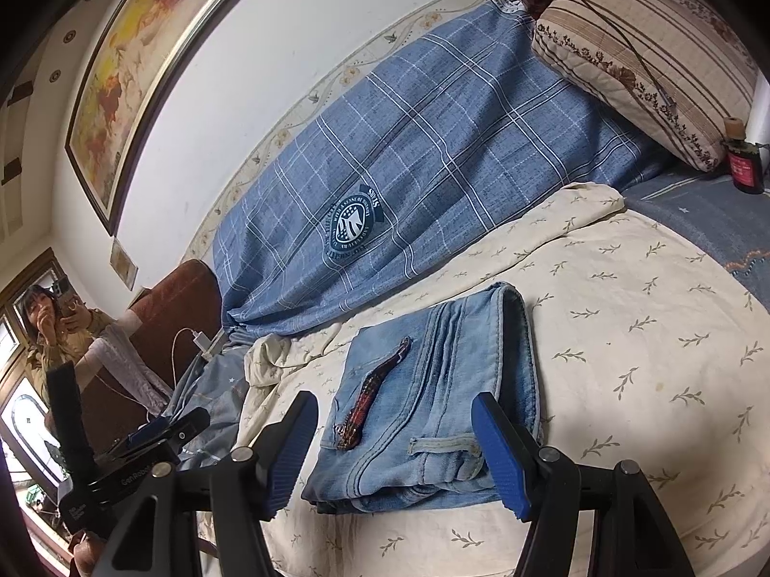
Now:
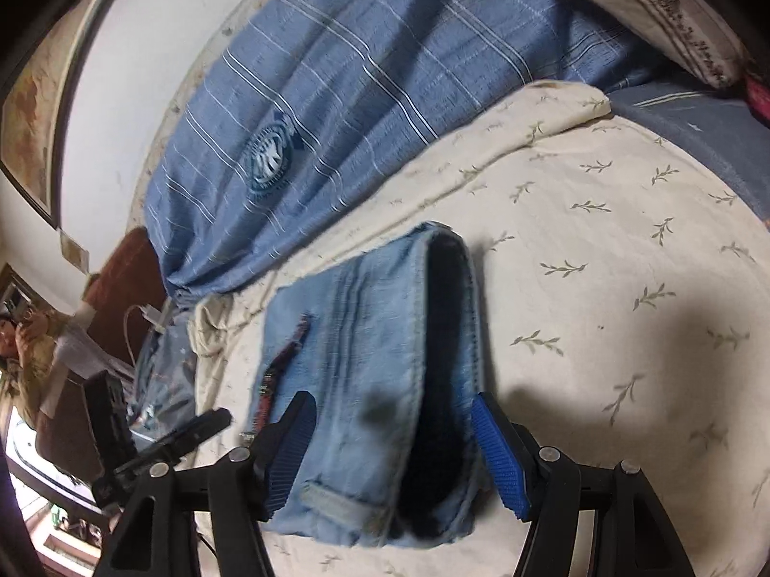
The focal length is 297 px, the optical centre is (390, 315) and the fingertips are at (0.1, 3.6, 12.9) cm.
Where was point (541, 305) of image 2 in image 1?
[570, 335]
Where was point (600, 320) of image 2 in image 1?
[608, 339]
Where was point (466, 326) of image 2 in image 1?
[524, 347]
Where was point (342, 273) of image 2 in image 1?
[438, 310]
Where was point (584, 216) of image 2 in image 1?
[599, 282]
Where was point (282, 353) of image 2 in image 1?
[385, 364]
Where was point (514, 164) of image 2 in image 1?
[553, 249]
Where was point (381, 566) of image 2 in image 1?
[449, 535]
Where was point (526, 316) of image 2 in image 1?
[561, 342]
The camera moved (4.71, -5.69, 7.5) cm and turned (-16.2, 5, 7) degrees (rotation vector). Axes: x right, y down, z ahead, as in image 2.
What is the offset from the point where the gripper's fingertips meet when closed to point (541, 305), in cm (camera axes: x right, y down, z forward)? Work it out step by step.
Same point in image 1: (570, 335)
Lens distortion: significant, but it mostly cancels in the depth
Without the rotation = (570, 335) rotated by (16.2, -5, -7) degrees = (537, 231)
Disparity in y = 231 - 305 = -74 px
Pixels from centre = 231 - 315 = -84 px
Depth = (focal length * move down - pixels from centre * move ahead) / disparity = (297 * (-5.69) - (-84) * 7.5) / (-74) = (-1689.93 - (-630)) / (-74) = -1059.93 / (-74) = 14.3 cm
Right of the camera: about 8.0 cm
Down from the camera: about -0.5 cm
From the fingertips = (right, down, depth) - fingertips = (8.0, -0.5, 14.3) - (0.1, 3.6, 12.9) = (7.9, -4.1, 1.4) cm
Between the fingers? no
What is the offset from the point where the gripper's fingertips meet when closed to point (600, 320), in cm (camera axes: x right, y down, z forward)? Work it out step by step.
Same point in image 1: (608, 339)
Lens distortion: significant, but it mostly cancels in the depth
Without the rotation = (608, 339) rotated by (16.2, -5, -7) degrees = (572, 231)
Disparity in y = 231 - 320 = -89 px
Pixels from centre = 231 - 315 = -84 px
Depth = (focal length * move down - pixels from centre * move ahead) / disparity = (297 * (-5.69) - (-84) * 7.5) / (-89) = (-1689.93 - (-630)) / (-89) = -1059.93 / (-89) = 11.9 cm
Right of the camera: about 10.3 cm
Down from the camera: about 0.2 cm
From the fingertips = (right, down, depth) - fingertips = (10.3, 0.2, 11.9) - (0.1, 3.6, 12.9) = (10.2, -3.4, -1.0) cm
Between the fingers? no
